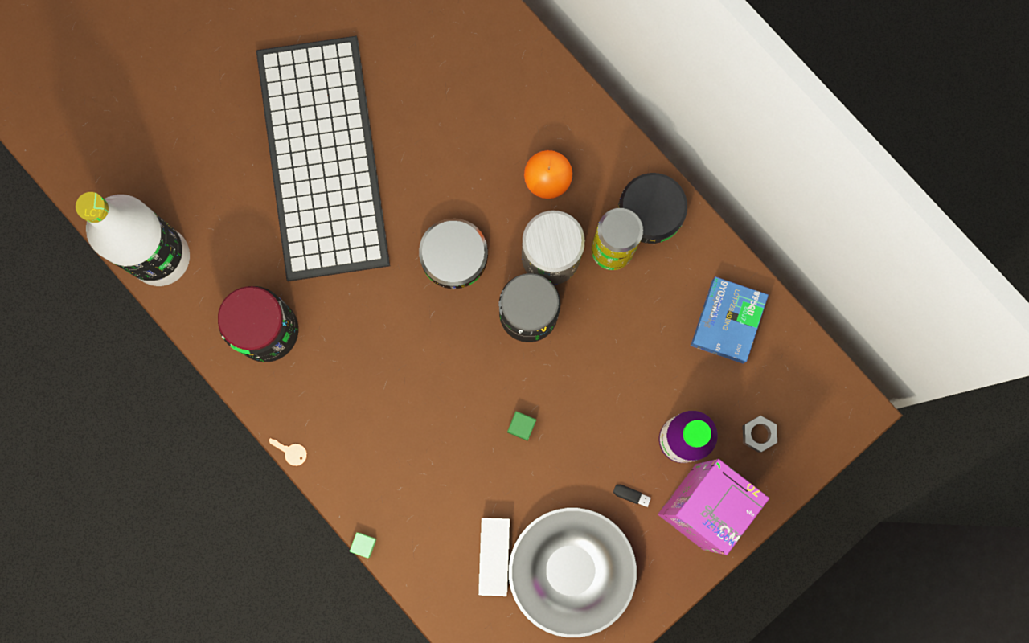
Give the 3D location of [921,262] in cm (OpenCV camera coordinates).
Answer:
(42.0, -6.1, 146.2)

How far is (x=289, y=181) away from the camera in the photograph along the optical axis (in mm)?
1782

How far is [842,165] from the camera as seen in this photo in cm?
144.7

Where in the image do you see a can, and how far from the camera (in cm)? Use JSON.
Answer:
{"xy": [616, 239], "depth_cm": 165.5}

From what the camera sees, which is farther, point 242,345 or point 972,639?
point 242,345

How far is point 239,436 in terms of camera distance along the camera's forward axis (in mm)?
2398

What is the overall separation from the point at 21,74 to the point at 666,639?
1339 millimetres

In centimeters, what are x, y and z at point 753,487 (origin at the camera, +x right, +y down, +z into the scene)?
(26.3, 18.3, 155.9)

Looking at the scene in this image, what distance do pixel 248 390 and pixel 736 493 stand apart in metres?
0.620

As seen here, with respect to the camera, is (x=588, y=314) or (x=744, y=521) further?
(x=588, y=314)

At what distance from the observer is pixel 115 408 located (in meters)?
2.403

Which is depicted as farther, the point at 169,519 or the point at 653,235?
the point at 169,519

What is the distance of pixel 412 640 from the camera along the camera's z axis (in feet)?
7.728

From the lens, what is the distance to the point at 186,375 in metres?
2.411

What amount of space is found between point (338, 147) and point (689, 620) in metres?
1.053

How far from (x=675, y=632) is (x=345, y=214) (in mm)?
997

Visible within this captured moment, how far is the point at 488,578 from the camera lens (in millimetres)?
1696

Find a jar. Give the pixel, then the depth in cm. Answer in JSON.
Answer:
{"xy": [257, 324], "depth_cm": 165.2}

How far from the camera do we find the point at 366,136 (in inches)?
70.59
